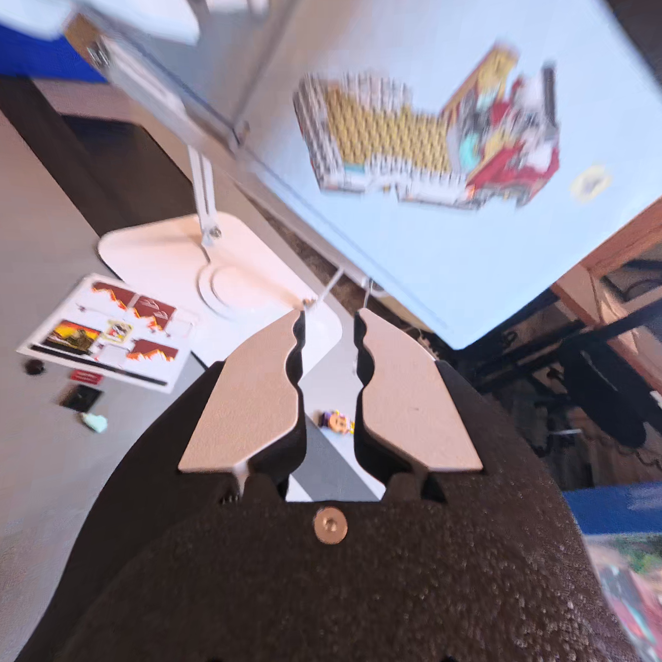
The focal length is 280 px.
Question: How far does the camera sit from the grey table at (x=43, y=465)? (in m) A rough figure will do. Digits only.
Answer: 0.17

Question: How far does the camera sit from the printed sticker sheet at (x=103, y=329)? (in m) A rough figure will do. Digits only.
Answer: 0.22

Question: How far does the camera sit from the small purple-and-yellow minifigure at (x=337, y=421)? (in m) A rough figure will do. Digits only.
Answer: 0.26

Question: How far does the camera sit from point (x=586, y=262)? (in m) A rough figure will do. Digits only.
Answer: 1.84

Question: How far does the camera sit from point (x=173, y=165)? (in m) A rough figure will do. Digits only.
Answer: 0.37

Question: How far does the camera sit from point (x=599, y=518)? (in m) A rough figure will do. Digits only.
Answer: 0.25

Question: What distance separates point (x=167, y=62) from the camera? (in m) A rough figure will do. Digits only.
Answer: 0.15

